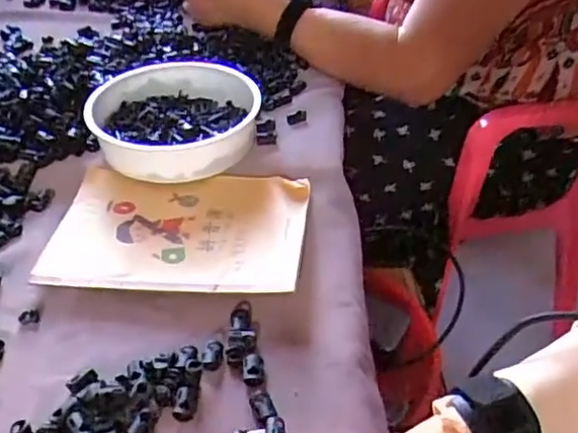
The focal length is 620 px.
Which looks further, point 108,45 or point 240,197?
point 108,45

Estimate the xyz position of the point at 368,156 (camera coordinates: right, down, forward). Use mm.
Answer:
(107, -81, 824)

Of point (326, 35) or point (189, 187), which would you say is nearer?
point (189, 187)

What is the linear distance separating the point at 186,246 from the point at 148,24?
1.420ft

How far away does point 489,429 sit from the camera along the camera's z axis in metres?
0.32

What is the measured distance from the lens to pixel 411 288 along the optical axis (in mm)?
764

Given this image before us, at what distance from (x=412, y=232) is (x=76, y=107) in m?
0.46

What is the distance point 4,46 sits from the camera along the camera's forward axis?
0.77 metres

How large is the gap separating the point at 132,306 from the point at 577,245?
816 millimetres

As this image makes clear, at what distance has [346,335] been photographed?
448 mm

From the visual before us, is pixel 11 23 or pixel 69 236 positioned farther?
pixel 11 23

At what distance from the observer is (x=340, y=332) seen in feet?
1.47

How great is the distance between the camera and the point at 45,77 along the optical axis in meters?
0.65

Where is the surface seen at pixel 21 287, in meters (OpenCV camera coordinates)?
(-0.208, 0.055, 0.477)

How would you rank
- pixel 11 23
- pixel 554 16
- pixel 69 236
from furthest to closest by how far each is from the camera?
pixel 11 23 > pixel 554 16 > pixel 69 236

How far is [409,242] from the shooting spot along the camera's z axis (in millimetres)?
843

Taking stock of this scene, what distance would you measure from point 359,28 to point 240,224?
28.9 centimetres

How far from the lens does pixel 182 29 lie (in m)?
0.82

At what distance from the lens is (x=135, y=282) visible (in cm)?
46.8

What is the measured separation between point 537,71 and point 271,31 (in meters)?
0.33

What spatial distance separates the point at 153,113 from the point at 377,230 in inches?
14.04

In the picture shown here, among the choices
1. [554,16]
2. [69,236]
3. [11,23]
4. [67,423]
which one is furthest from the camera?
[11,23]

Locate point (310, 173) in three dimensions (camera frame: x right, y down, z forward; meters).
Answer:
(0.020, -0.040, 0.576)
